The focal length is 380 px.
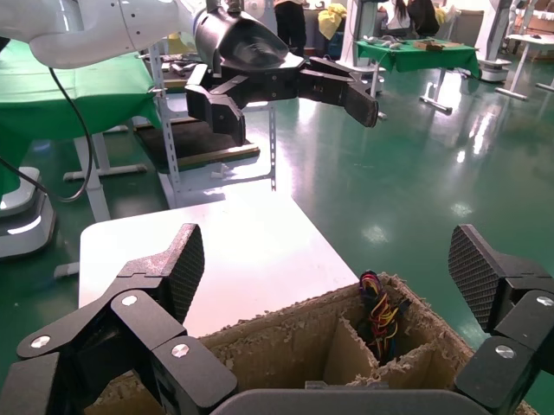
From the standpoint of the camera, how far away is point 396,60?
3654 mm

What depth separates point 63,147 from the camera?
2.992m

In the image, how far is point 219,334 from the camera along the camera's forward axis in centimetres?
40.6

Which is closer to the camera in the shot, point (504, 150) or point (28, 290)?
point (28, 290)

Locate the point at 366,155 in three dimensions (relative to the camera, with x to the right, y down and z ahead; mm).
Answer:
(769, -447, 3189)

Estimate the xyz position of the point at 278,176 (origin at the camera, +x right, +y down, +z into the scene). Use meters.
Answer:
(0.015, -0.230, 2.849)

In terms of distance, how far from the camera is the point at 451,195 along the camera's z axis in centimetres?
263.3

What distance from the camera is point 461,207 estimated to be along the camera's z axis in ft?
8.223

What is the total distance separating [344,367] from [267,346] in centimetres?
9.8

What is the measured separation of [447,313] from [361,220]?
832 mm

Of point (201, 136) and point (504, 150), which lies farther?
point (504, 150)

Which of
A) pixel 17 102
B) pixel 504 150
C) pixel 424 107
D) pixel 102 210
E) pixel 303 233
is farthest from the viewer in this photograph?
pixel 424 107

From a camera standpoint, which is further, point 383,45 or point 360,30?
point 360,30

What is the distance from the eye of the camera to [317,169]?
2.972 metres

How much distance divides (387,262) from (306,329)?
5.470ft

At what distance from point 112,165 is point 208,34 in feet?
8.624

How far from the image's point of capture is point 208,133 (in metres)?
2.194

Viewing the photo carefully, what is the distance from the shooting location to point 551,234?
227.3 cm

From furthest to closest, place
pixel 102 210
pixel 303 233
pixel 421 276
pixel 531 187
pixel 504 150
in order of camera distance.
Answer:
pixel 504 150, pixel 531 187, pixel 421 276, pixel 102 210, pixel 303 233

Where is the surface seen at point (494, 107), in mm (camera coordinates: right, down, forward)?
(2721, -1251, 4533)

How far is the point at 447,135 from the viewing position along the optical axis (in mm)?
3621

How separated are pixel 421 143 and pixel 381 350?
3316 mm

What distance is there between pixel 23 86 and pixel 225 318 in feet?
3.948
